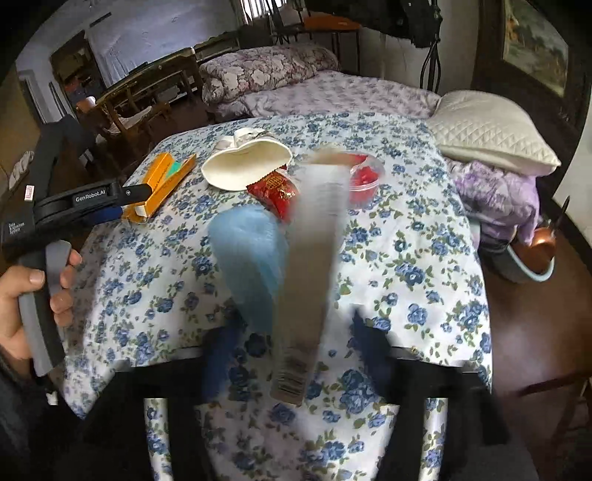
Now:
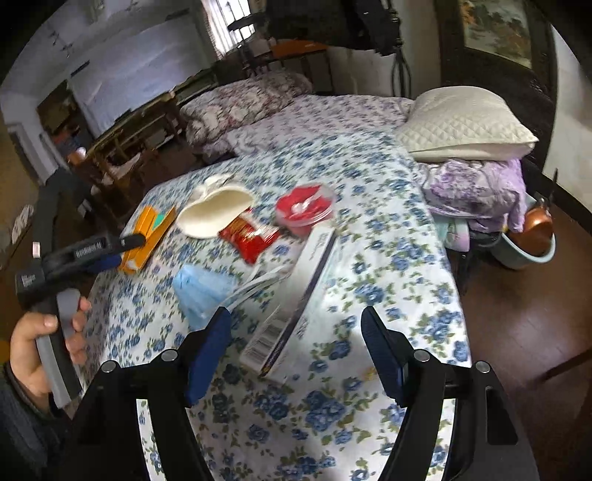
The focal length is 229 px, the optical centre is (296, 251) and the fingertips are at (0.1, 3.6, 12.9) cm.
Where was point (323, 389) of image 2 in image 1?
[360, 368]
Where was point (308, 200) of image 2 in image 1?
[355, 168]
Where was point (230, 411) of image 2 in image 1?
[251, 388]
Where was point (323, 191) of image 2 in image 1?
[371, 162]
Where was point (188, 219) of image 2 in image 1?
[213, 168]
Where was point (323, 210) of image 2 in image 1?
[372, 180]
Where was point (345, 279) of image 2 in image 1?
[386, 255]
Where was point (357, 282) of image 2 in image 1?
[398, 260]
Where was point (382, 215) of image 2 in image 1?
[423, 198]
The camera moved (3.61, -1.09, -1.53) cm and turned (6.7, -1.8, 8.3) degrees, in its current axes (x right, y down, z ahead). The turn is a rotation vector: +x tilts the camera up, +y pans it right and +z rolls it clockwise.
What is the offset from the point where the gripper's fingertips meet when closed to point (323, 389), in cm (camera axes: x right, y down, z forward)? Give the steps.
Match in image 1: (360, 368)
Lens distortion: too large to triangulate
Depth by eye ≈ 12.6 cm
Right of the camera ≈ 1.7 cm
Down from the camera ≈ 8.8 cm
Offset = (right, down, depth) - fingertips = (1.7, 8.8, 12.6) - (0.1, 3.6, 12.9) = (1.6, 5.2, -0.3) cm
Would the fingertips close on that exact spot? no
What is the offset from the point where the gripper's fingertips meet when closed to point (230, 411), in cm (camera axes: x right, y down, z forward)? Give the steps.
Match in image 1: (251, 388)
Lens distortion: too large to triangulate
Depth by eye ≈ 12.9 cm
Right of the camera ≈ -4.7 cm
Down from the camera ≈ 11.4 cm
Offset = (right, down, depth) - fingertips = (-4.7, 11.4, 12.9) - (0.1, 3.6, 12.9) = (-4.8, 7.8, 0.0) cm
Would the fingertips close on that exact spot? no
